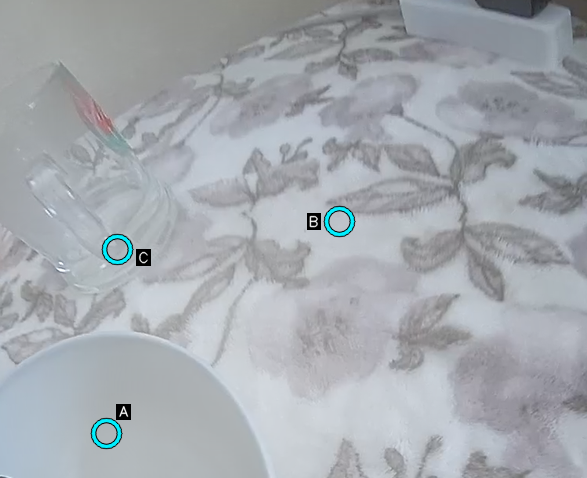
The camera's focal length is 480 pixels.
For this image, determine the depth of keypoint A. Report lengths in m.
Around 0.133 meters.
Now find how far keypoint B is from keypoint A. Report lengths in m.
Around 0.142 meters.
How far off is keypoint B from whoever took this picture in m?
Around 0.229 meters.
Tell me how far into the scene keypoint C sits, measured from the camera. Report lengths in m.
Around 0.252 meters.
